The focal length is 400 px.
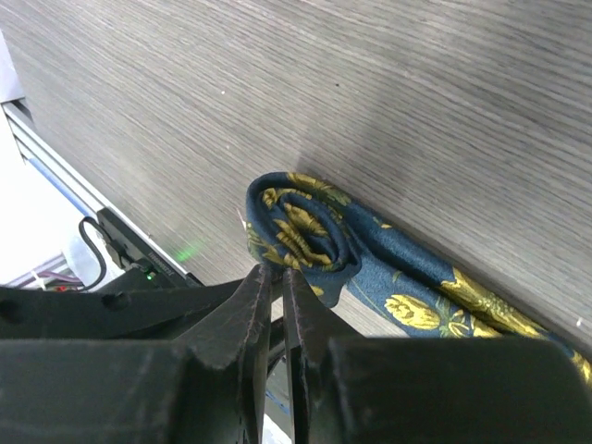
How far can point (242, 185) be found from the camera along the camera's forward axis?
0.734ft

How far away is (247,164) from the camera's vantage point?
0.211m

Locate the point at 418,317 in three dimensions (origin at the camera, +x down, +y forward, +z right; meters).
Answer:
(0.039, 0.163, 0.050)

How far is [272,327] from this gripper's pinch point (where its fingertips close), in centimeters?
2.2

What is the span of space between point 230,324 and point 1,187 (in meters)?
0.568

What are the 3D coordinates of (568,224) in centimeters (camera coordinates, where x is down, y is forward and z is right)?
(0.1, 12.2, 8.2)

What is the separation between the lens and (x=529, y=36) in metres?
0.107

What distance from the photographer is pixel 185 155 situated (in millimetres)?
248

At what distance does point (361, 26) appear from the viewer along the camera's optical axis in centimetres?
13.5

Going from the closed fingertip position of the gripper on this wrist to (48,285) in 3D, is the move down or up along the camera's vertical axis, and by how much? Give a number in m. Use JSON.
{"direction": "down", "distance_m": 0.081}

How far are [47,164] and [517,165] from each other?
487mm

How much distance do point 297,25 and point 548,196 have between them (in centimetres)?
10.5

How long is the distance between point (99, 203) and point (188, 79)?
24.7 cm

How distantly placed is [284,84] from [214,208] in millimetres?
112

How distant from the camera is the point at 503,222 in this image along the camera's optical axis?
0.135 meters

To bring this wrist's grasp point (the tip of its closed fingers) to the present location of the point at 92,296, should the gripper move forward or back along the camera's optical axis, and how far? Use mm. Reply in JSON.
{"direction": "back", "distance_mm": 23}

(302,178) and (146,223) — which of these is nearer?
(302,178)

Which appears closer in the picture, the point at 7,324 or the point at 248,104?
the point at 7,324

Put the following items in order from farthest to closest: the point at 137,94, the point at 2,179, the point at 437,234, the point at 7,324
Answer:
the point at 2,179 → the point at 137,94 → the point at 437,234 → the point at 7,324

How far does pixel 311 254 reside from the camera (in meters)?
0.174

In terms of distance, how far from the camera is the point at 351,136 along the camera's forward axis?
159 mm

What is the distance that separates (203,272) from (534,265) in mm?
238

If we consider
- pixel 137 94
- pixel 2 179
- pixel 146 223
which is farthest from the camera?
pixel 2 179

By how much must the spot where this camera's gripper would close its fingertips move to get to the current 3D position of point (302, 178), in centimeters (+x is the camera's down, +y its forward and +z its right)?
(-3.9, 3.0, 1.0)

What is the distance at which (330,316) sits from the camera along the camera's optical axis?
0.095m

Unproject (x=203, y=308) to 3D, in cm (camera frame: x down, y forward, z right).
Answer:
(3.2, 14.8, -3.4)

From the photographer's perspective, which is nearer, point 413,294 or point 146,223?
point 413,294
